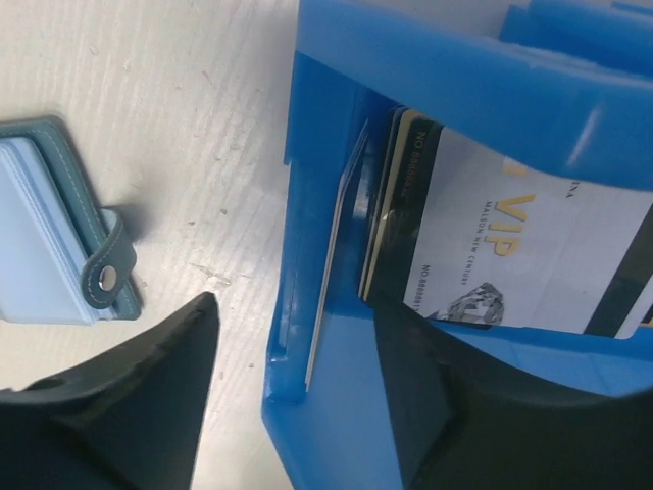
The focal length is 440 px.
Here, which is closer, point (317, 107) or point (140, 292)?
point (317, 107)

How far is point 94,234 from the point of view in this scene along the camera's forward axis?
0.188 meters

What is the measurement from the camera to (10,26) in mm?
148

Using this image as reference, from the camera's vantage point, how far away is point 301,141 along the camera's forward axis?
0.118 meters

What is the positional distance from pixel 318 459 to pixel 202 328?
6.9 cm

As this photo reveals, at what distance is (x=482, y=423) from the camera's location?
0.064 m

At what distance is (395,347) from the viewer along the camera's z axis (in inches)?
4.71

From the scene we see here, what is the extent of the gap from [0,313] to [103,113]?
0.133m

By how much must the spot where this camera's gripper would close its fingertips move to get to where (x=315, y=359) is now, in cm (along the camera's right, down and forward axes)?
(0.6, 2.7, 2.8)

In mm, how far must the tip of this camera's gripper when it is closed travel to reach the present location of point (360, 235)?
40

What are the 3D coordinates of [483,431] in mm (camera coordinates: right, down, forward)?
(22, 27, 64)

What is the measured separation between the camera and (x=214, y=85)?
156mm

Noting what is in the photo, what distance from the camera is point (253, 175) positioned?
175mm

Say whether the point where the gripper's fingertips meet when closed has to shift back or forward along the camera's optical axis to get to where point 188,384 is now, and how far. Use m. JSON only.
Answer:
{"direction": "back", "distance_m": 0.042}

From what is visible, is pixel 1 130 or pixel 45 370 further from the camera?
pixel 45 370

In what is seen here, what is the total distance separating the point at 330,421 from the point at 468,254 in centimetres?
8.1

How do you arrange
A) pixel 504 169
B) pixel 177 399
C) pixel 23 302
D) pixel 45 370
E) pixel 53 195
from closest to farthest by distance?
pixel 177 399 < pixel 504 169 < pixel 53 195 < pixel 23 302 < pixel 45 370

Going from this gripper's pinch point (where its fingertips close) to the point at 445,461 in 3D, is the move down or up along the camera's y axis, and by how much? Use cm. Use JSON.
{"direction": "down", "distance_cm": 2.0}

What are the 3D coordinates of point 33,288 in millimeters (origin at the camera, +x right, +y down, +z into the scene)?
(-142, 21, 203)

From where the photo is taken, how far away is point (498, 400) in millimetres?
62

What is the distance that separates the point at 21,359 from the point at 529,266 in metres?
0.279

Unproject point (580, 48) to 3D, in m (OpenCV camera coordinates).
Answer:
(0.069, -0.054, 0.124)

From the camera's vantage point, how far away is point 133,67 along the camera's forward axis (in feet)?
0.507

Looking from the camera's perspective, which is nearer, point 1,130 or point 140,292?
point 1,130

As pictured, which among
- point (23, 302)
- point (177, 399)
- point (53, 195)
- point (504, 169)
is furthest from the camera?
point (23, 302)

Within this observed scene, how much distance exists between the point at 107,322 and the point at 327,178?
16.8cm

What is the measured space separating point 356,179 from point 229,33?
2.59 inches
